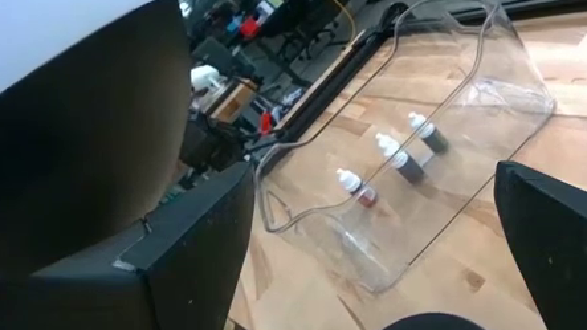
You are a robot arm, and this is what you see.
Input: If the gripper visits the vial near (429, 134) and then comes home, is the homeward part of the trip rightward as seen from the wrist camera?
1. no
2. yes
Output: 1
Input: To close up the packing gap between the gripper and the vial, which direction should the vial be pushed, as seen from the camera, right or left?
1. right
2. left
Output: 2
